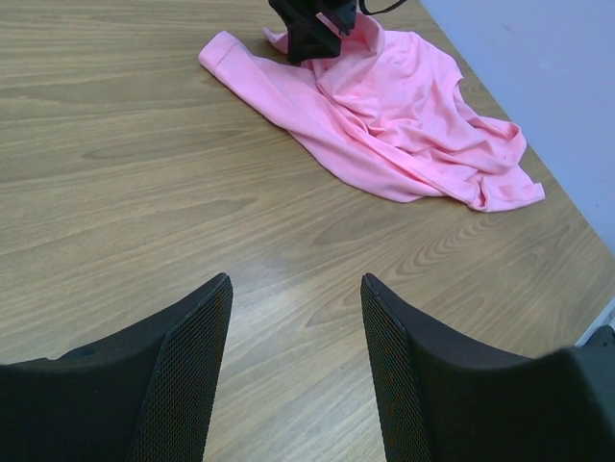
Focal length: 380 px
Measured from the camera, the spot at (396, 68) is 58 cm away.
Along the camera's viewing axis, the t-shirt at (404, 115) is 52 cm out.
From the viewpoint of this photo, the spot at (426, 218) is 47 cm away.
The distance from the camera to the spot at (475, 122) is 59 cm.
